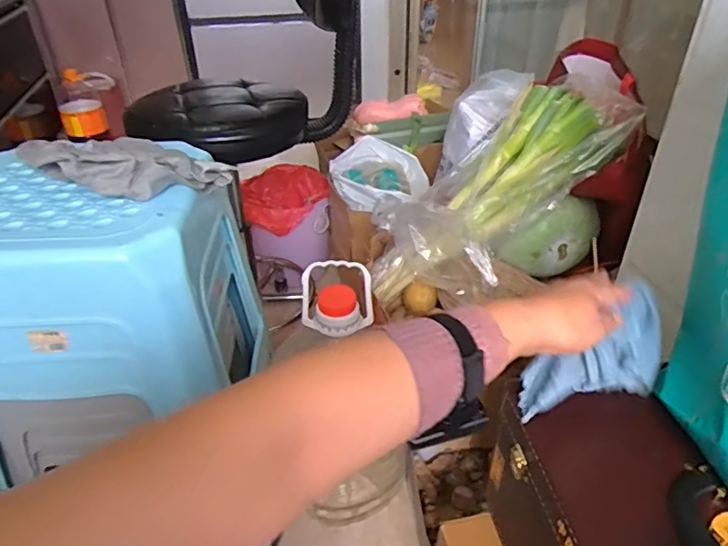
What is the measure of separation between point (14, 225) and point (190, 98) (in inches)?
22.83

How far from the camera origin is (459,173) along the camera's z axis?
37.27 inches

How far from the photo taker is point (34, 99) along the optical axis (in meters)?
2.026

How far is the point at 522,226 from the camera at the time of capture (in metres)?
0.857

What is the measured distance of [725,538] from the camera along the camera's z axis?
428mm

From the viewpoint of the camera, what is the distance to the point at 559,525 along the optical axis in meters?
0.456

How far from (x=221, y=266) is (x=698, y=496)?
559 mm

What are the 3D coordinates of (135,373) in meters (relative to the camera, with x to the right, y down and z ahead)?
(-0.241, 0.107, 0.575)

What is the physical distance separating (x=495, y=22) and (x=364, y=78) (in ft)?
3.157

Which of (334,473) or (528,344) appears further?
(528,344)

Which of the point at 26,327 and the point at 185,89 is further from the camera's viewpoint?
the point at 185,89

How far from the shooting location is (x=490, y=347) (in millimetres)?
395

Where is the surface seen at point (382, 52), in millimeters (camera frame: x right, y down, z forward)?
(79, -943, 2308)

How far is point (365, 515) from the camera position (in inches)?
37.17

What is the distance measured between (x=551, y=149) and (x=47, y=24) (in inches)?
75.57

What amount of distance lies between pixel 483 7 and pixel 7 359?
4.569 feet

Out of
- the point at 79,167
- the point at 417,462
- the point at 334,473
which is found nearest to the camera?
the point at 334,473

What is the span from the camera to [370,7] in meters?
2.222

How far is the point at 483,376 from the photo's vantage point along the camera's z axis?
402 millimetres

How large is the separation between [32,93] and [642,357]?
2.214 m

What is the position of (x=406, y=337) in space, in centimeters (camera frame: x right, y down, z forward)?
(2.9, 4.4, 37.4)

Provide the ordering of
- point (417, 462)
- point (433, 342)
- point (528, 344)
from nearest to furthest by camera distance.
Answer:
point (433, 342) < point (528, 344) < point (417, 462)

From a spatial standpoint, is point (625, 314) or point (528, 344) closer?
point (528, 344)
